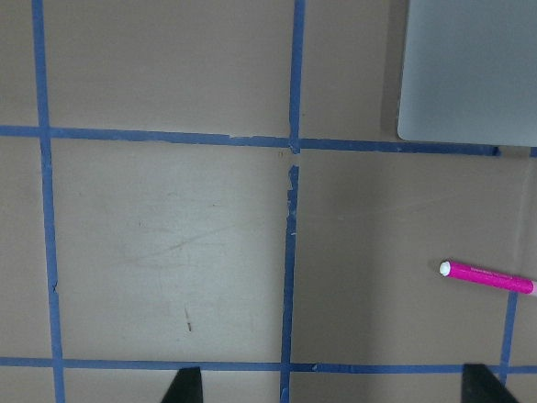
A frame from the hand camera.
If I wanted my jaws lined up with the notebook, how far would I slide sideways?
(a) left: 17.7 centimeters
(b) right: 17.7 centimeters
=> b
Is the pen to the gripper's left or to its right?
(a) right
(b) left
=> a
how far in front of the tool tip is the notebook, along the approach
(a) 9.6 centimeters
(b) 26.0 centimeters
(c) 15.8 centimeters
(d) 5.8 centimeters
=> b
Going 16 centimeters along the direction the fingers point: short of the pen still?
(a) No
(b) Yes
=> b
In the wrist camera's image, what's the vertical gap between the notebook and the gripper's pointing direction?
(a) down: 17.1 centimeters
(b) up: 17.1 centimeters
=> b
